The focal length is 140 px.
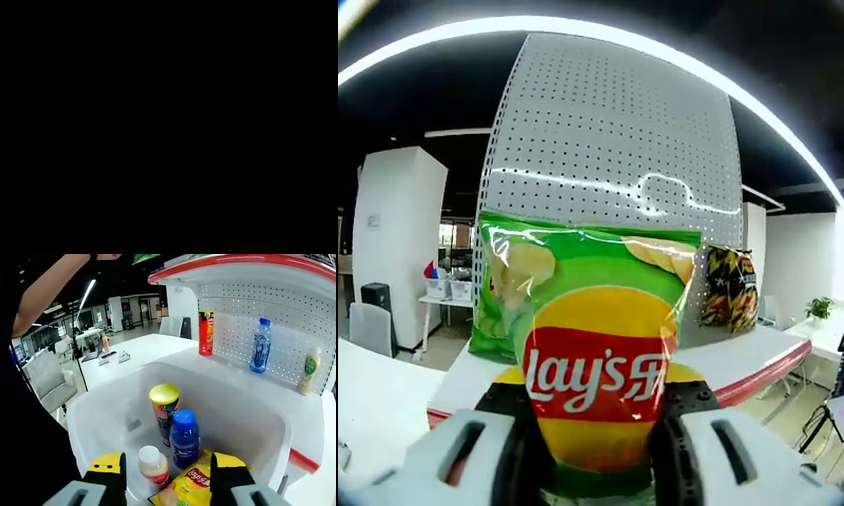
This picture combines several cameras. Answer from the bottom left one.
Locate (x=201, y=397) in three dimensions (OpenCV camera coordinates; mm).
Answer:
(82, 43, 328)

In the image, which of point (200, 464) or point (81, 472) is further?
point (200, 464)

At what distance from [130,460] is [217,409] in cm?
30.4

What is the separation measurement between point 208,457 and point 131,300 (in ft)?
24.59

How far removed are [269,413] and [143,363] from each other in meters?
0.93

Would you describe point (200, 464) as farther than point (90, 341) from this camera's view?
No

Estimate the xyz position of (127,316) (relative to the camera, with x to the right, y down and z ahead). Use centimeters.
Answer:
(-207.4, -334.6, 639.7)

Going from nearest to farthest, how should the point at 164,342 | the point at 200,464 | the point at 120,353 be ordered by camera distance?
the point at 200,464 < the point at 120,353 < the point at 164,342

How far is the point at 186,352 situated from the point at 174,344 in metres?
0.78

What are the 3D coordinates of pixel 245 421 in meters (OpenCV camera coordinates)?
(0.161, 0.084, 0.245)

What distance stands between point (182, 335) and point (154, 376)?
2.81 m

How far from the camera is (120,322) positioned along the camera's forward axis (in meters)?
6.41

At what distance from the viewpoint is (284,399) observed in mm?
302

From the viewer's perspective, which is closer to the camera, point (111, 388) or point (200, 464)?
point (200, 464)

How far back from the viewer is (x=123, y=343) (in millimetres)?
1741

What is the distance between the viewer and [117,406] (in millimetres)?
375

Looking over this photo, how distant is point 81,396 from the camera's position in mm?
297

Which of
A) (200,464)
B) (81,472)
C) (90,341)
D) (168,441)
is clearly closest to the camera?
(81,472)

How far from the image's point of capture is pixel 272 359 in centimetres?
44.0

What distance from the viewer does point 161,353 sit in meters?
1.18

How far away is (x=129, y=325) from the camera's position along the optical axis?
6624mm

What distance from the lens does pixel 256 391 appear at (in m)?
0.36

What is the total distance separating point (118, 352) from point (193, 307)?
2226 mm
